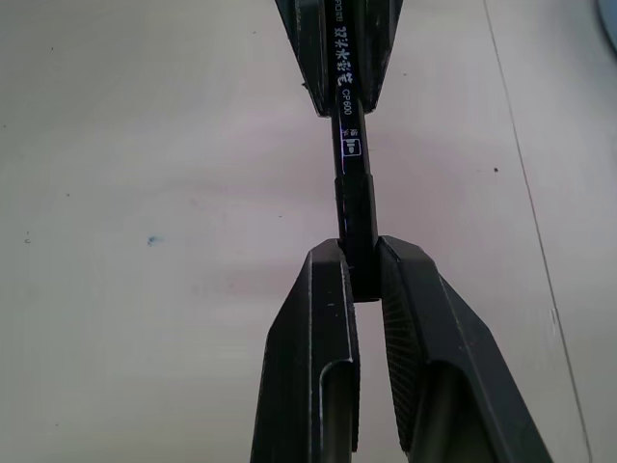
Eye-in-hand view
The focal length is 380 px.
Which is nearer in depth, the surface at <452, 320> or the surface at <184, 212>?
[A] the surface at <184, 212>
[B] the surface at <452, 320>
B

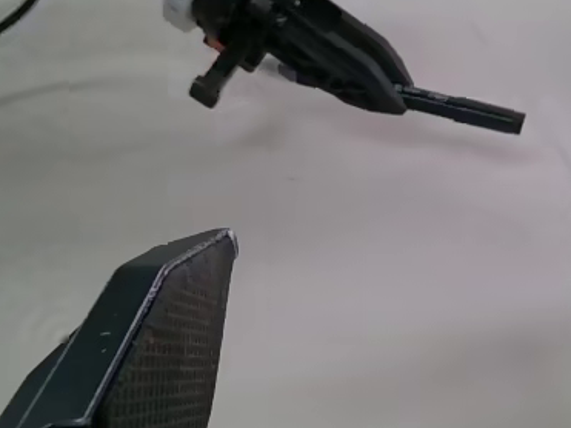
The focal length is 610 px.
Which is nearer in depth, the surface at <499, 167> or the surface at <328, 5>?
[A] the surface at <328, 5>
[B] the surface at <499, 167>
A

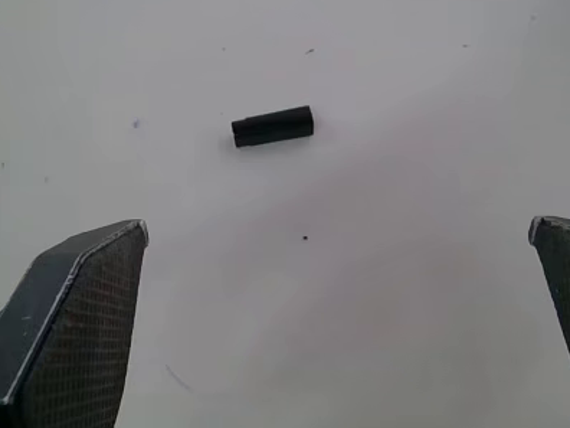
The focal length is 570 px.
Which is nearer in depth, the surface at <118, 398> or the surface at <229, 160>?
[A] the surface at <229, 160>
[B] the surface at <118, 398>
B

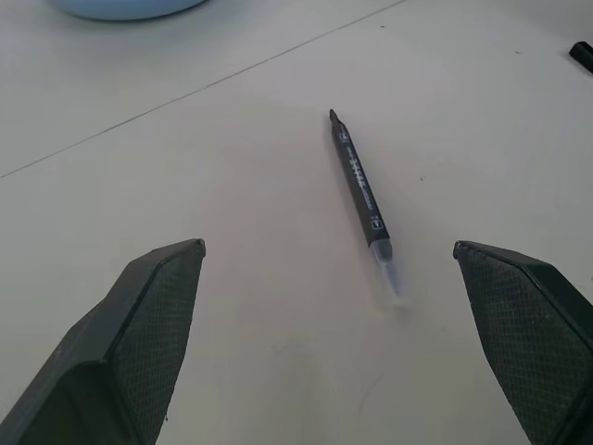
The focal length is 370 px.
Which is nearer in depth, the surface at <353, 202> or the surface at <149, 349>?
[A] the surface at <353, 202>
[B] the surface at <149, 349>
B

